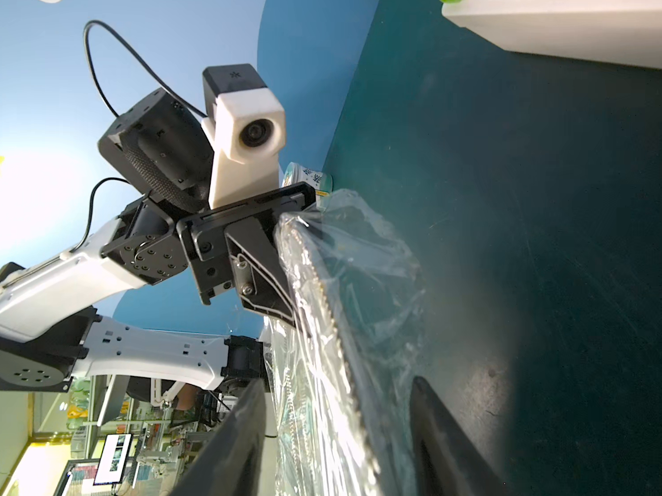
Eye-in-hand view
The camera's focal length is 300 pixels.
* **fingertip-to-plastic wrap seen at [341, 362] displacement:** 0.1 centimeters left; 1.7 centimeters up; 0.2 centimeters forward.
